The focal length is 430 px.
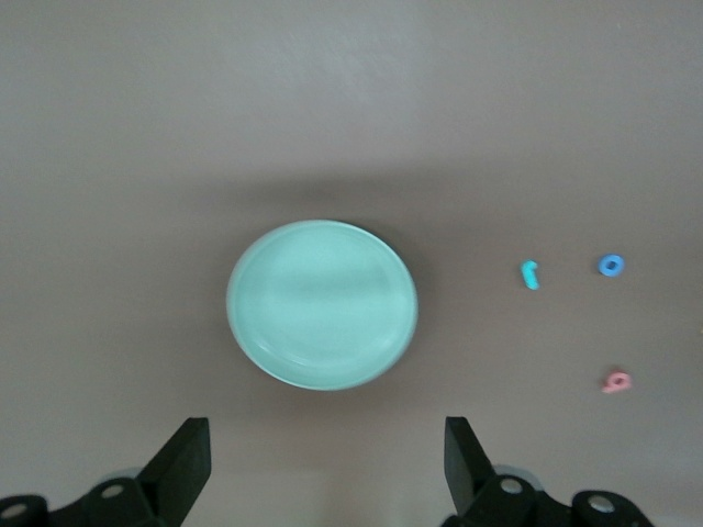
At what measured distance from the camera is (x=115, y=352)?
496 mm

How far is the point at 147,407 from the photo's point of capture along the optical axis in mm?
522

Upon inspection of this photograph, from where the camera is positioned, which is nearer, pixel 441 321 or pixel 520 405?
pixel 441 321

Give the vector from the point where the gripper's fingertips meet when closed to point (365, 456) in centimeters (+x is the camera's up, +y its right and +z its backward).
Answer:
(-18.4, 2.4, -39.1)

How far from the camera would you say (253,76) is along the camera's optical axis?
0.401 m

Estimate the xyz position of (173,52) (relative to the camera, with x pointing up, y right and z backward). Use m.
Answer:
(0.201, -0.169, -0.392)

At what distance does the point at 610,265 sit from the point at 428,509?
404mm

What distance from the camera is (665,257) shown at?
47.3cm

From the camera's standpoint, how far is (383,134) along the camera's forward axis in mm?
422

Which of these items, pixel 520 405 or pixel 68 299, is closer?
pixel 68 299

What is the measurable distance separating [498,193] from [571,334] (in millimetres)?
199

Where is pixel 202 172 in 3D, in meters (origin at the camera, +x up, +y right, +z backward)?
(0.097, -0.154, -0.430)

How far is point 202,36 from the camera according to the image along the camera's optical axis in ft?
1.276

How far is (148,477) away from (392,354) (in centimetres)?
37.7

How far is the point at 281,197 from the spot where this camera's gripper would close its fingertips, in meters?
0.315

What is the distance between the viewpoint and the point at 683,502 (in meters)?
0.598

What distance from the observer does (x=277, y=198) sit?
441 millimetres

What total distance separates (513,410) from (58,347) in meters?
0.555

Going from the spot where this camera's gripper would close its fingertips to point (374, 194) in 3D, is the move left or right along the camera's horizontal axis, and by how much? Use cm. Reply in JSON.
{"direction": "right", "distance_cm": 3.0}

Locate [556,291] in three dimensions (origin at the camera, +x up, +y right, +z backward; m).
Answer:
(-0.027, 0.230, -0.484)

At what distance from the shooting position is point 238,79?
1.318 feet

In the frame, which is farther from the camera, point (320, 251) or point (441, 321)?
point (441, 321)

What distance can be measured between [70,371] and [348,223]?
14.81 inches

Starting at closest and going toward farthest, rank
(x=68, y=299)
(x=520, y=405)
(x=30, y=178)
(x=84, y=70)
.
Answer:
(x=84, y=70), (x=30, y=178), (x=68, y=299), (x=520, y=405)

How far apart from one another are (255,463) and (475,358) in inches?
12.42

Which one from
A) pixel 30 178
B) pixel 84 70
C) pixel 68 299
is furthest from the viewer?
pixel 68 299

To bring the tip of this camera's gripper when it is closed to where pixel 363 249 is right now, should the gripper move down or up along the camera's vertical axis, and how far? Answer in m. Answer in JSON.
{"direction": "up", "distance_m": 0.082}
